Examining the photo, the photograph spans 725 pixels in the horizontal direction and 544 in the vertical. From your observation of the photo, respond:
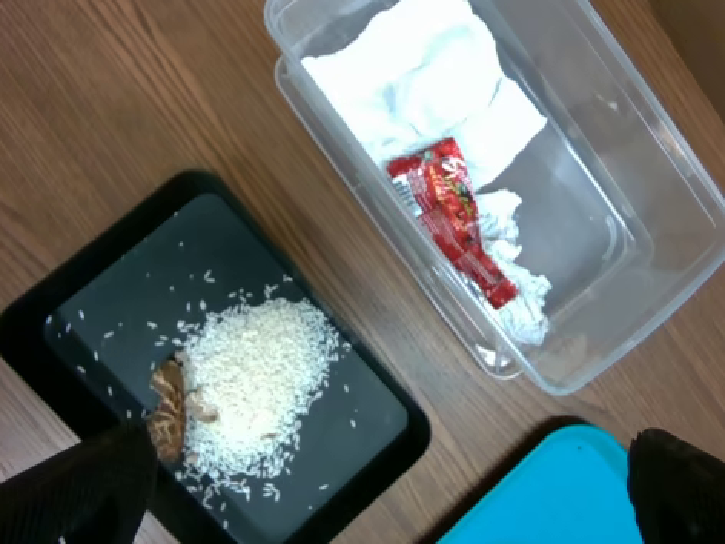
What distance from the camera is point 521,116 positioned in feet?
1.327

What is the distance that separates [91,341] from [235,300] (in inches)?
4.25

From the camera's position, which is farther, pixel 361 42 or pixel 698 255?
pixel 361 42

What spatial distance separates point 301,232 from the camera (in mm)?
404

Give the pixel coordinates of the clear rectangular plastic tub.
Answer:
(670, 195)

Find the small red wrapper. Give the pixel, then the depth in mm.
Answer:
(452, 217), 378 mm

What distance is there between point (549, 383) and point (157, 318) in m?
0.288

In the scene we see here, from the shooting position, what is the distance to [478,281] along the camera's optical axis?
368 mm

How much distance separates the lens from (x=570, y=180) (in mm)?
424

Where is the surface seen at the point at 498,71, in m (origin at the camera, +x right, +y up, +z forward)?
(0.111, 0.164, 0.400)

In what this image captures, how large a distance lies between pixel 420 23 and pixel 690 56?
0.843 ft

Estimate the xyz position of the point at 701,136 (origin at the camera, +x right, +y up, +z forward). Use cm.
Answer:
(31.6, 12.7, 44.2)

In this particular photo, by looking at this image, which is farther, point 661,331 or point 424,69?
point 661,331

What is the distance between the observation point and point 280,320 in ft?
1.301

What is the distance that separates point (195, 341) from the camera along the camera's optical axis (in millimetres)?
389

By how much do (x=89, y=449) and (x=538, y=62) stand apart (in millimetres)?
432

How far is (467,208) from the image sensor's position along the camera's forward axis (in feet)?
1.252

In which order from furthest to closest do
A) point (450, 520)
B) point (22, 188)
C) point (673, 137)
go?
point (450, 520) > point (22, 188) > point (673, 137)

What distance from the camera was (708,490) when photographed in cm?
6.9
